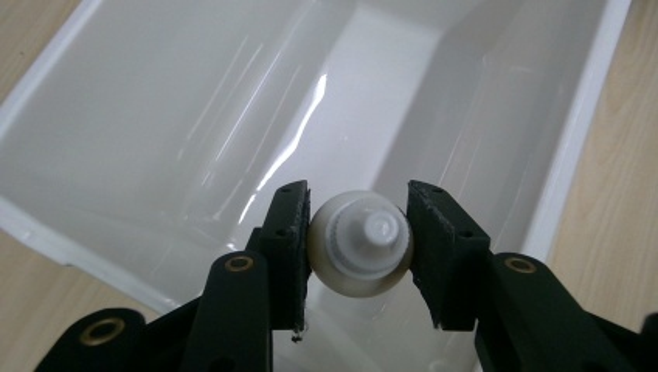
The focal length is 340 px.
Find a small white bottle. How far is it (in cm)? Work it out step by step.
Location: (359, 231)
Edges: (360, 191), (360, 296)
Span in the image = 296 - 191 = 105 px
True span ≈ 2.8 cm
Distance from the camera = focal length * true span / span in the image = 340 * 2.8 / 105 = 9.1 cm
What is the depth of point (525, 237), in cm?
9.7
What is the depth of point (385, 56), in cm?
25.5
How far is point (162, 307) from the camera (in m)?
0.096
